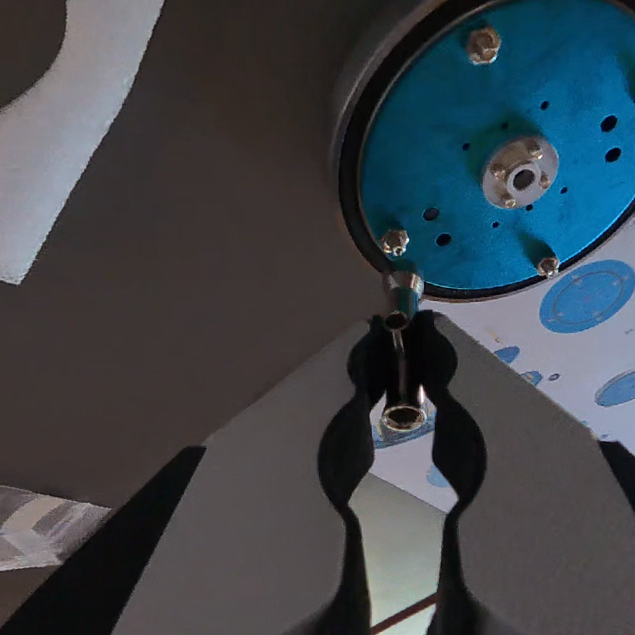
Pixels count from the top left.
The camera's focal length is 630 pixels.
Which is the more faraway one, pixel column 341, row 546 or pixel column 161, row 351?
pixel column 161, row 351
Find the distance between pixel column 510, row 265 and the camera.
around 18.0 centimeters
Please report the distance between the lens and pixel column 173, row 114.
around 16.3 centimeters
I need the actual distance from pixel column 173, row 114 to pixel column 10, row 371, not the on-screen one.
around 10.4 centimeters
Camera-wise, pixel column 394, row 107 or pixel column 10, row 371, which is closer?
pixel column 394, row 107
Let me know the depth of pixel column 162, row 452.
around 25.8 centimeters
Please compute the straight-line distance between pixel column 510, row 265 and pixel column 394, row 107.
around 6.3 centimeters
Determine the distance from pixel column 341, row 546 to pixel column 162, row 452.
around 19.4 centimeters
